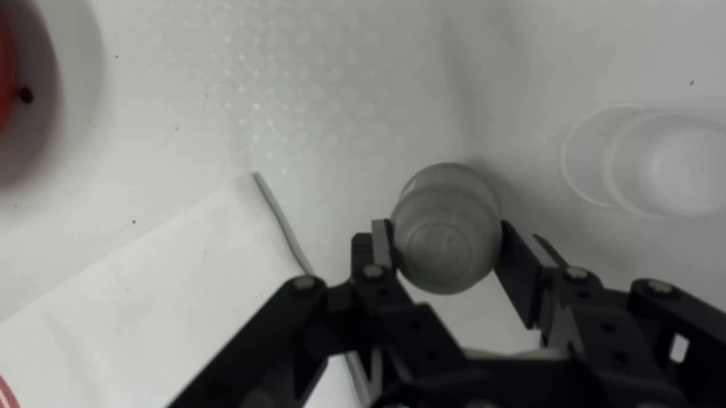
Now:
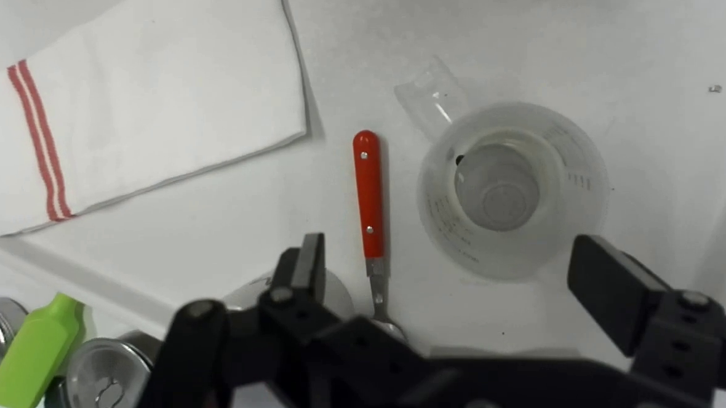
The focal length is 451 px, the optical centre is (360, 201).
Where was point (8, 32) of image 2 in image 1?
out of view
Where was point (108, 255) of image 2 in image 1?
out of view
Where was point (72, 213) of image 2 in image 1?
out of view
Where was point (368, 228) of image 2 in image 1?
out of view
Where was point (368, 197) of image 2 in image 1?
out of view
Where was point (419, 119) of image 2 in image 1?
hidden
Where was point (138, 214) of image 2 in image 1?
out of view
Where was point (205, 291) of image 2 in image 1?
out of view
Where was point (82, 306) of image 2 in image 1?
out of view
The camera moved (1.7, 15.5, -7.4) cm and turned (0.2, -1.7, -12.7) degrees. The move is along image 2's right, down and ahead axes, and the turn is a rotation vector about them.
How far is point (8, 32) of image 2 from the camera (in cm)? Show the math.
Same point in image 1: out of view, so can't triangulate
Depth by eye ≈ 40.4 cm
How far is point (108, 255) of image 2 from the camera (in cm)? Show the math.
Same point in image 1: out of view, so can't triangulate
Depth by eye ≈ 39.8 cm
